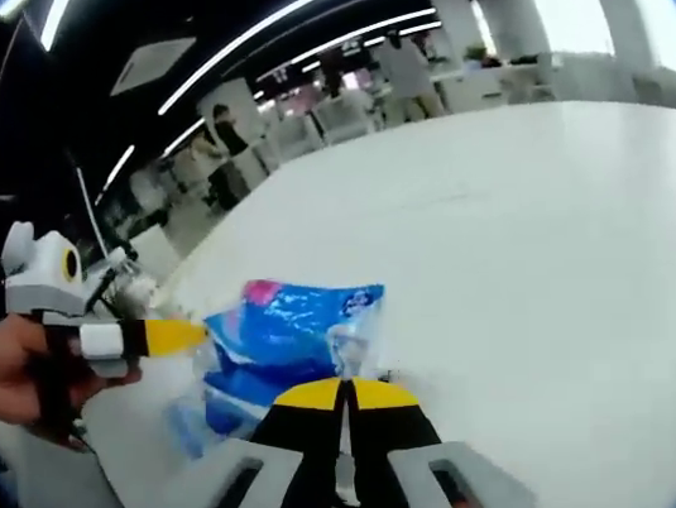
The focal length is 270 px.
Point <335, 104> lies at roughly 90.4 inches from the camera.
The camera sees point <434, 124> at a depth of 29.3 inches.
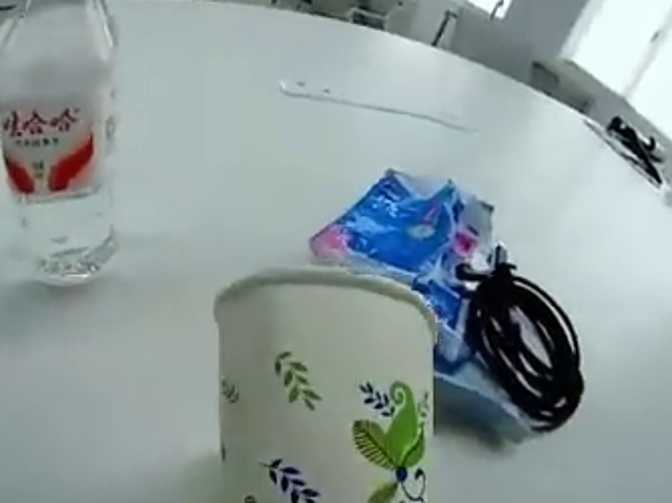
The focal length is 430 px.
Point <526, 239> lies at roughly 15.8 inches from the camera.
The camera sees point <668, 453> at a depth of 9.9 inches.
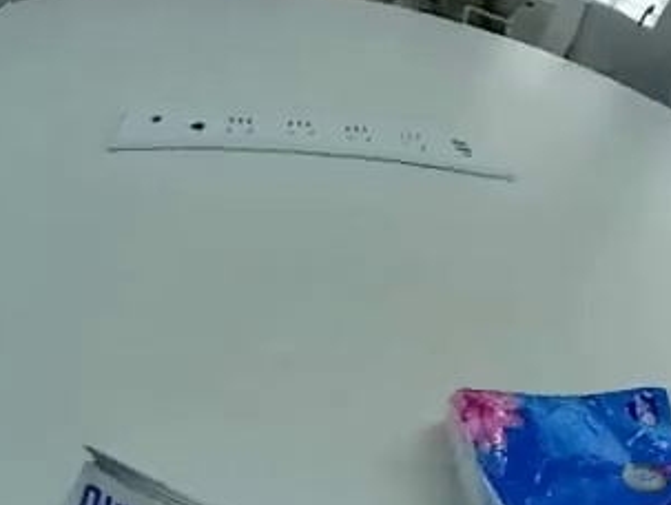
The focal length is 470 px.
Point <153, 428> lies at roughly 5.9 inches from the camera.
The camera sees point <630, 492> at a depth of 4.6 inches.
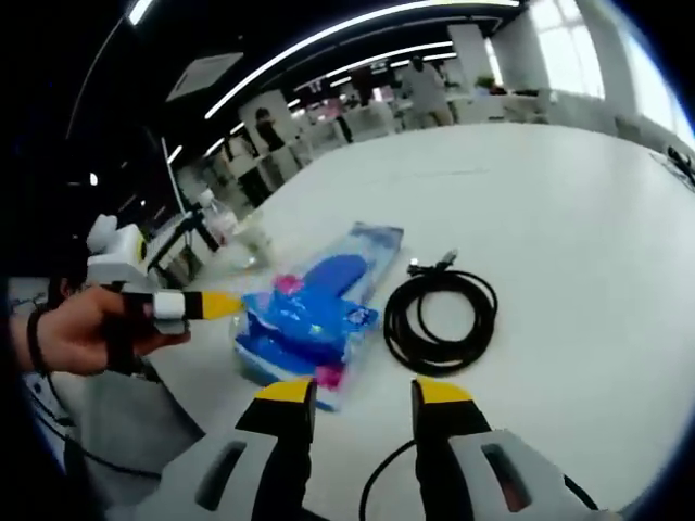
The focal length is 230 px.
Point <320, 238> lies at roughly 16.1 inches from the camera.
The camera sees point <327, 386> at a depth of 7.6 inches.
